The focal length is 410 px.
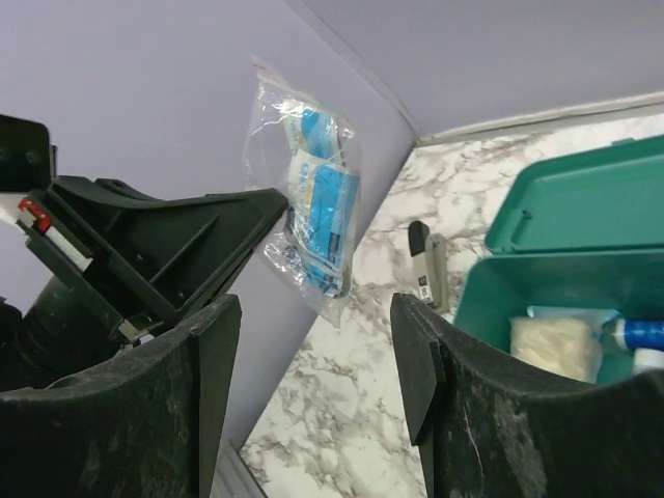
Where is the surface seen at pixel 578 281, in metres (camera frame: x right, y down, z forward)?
(0.232, 0.029, 0.385)

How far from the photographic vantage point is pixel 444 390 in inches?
3.44

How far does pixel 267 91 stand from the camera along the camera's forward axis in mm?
201

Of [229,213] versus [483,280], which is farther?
[483,280]

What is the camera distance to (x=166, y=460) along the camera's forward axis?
82 mm

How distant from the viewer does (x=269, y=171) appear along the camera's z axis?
0.210m

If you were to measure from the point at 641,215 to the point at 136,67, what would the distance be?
0.680 metres

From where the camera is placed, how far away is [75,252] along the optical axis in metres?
0.201

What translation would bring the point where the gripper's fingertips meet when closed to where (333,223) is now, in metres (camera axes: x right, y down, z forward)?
(0.007, -0.032, 0.057)

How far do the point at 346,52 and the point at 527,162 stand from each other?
403 mm

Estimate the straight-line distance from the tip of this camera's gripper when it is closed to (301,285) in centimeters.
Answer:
7.6

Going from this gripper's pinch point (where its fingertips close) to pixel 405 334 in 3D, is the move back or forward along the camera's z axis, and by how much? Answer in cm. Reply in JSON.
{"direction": "back", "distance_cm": 2.1}

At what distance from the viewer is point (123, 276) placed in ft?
0.678

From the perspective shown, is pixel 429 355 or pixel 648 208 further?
pixel 648 208

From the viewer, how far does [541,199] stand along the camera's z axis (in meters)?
0.473

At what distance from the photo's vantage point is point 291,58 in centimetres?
74.4

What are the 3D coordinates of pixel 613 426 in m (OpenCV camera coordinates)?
(0.028, 0.018, 0.041)

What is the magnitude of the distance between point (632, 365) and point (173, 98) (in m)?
0.697

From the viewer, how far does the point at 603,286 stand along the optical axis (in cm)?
37.6

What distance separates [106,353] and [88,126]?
0.494 m

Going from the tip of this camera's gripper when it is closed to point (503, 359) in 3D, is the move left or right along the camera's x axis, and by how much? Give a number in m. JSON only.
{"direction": "right", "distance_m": 0.043}

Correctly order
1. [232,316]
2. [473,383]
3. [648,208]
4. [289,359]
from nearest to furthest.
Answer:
[473,383]
[232,316]
[648,208]
[289,359]

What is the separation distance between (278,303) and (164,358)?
2.337ft

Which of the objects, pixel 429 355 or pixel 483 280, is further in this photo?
pixel 483 280

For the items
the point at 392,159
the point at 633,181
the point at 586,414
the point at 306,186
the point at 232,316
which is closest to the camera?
the point at 586,414

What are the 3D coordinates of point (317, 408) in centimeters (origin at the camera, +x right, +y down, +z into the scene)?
(-2.6, 25.4, 65.9)

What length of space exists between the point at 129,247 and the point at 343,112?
672 millimetres
